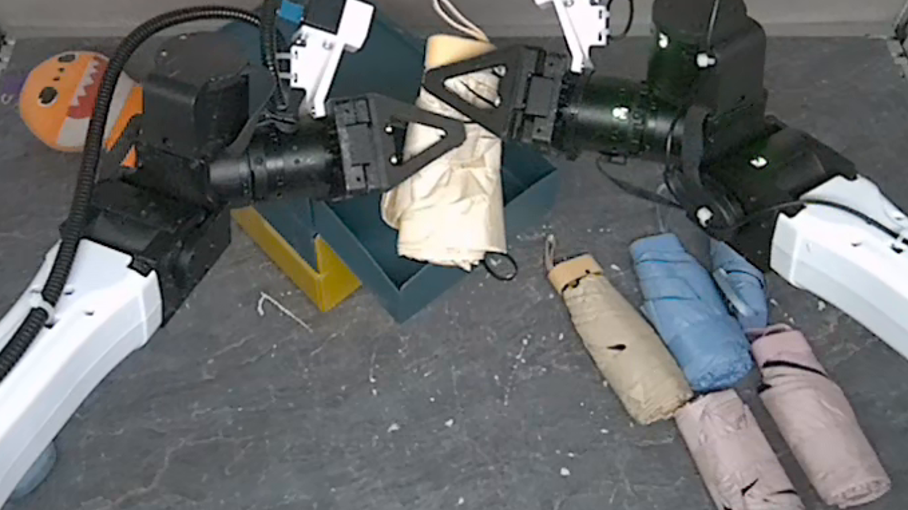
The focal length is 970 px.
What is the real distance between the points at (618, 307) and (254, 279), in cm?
37.1
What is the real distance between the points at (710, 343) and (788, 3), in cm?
51.6
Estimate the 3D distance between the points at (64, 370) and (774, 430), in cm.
66.6
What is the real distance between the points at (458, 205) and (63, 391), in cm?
28.9
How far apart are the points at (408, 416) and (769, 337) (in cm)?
36.2
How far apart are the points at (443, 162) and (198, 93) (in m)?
0.20
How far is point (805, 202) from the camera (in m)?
0.57
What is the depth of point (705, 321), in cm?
93.2
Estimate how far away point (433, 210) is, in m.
0.68
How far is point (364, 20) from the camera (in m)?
0.69
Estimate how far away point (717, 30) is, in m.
0.59
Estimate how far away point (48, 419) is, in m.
0.50
